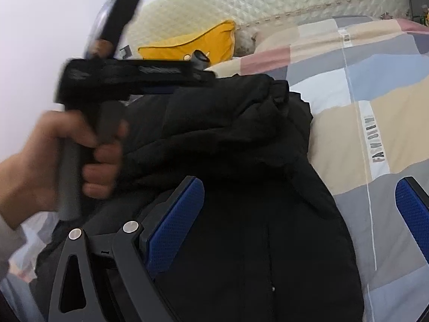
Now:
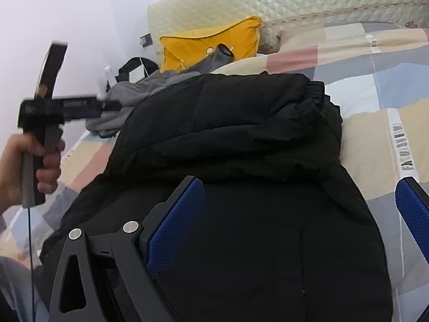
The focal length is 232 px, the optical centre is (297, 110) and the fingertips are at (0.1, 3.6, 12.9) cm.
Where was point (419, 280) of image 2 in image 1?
[390, 274]
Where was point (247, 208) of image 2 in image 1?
[217, 209]
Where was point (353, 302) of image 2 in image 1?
[320, 299]
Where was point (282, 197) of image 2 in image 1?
[249, 195]
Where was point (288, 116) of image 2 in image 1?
[251, 117]
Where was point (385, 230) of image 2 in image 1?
[355, 225]
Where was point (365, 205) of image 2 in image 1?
[331, 199]
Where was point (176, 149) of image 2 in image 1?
[149, 156]
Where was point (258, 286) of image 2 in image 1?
[228, 284]
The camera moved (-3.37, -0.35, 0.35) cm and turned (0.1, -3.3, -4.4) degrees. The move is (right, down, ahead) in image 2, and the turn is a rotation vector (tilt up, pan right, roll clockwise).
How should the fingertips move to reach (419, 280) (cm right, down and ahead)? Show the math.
Same point in image 1: (390, 274)
Lens distortion: too large to triangulate
Estimated depth ≈ 16.3 cm
Right of the camera ≈ 12.4 cm
Down from the camera ≈ 17.1 cm
Offset = (right, down, depth) - fingertips = (12.4, 17.1, 16.3) - (0.1, 3.6, 12.9) = (12.3, 13.5, 3.4) cm
Between the fingers? no
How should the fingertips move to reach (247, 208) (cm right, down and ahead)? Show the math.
Same point in image 1: (217, 209)
Lens distortion: too large to triangulate
Estimated depth ≈ 26.3 cm
Right of the camera ≈ -6.1 cm
Down from the camera ≈ 12.1 cm
Offset = (right, down, depth) - fingertips = (-6.1, 12.1, 26.3) - (0.1, 3.6, 12.9) = (-6.2, 8.5, 13.4) cm
Between the fingers? no
